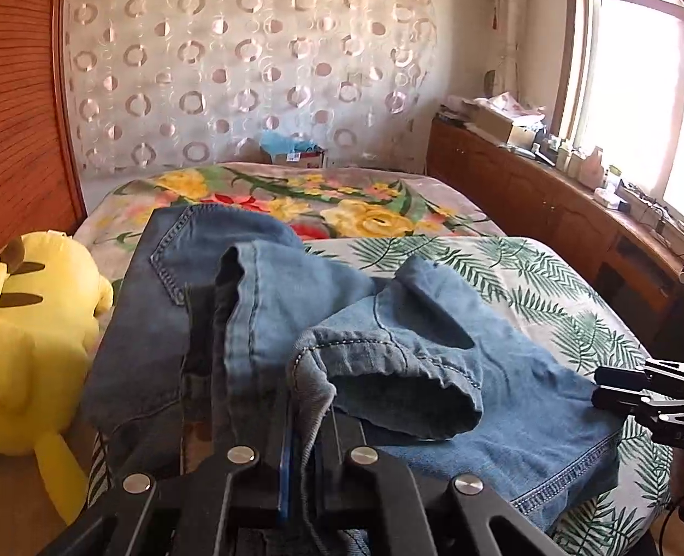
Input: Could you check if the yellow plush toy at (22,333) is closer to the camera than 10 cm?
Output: No.
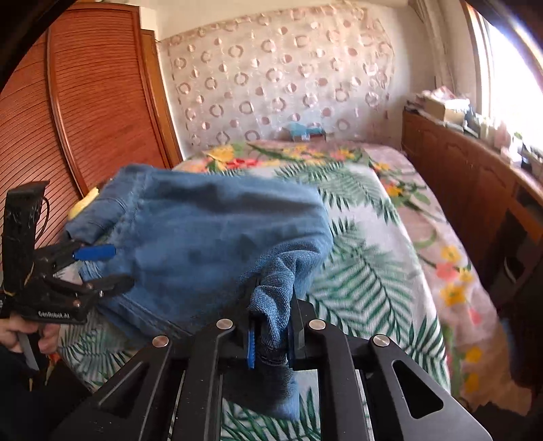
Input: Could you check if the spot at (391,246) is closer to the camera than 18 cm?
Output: No.
